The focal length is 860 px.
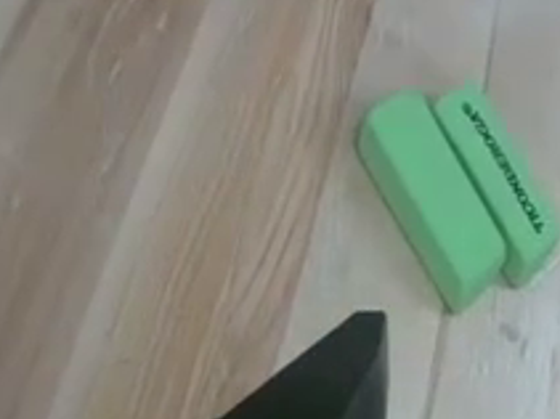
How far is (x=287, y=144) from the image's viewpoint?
0.707ft

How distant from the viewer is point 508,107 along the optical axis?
10.34 inches

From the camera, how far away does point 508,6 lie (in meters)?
0.276

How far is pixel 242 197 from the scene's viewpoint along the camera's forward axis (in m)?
0.205

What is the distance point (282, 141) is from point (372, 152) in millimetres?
24

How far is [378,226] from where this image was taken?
224 mm

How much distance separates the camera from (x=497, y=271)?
0.233 meters

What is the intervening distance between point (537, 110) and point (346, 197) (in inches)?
3.46

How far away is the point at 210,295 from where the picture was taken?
0.195 metres

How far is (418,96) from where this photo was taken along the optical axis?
0.230 meters

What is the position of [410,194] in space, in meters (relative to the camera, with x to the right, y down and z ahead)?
(0.034, -0.004, 0.221)

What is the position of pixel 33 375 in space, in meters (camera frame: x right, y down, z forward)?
(-0.045, 0.031, 0.172)

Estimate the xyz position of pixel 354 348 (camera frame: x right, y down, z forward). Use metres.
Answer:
(0.008, 0.015, 0.093)

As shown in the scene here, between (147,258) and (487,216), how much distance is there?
0.312 ft

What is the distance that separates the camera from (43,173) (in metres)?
0.183

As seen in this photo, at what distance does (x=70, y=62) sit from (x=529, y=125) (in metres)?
0.144
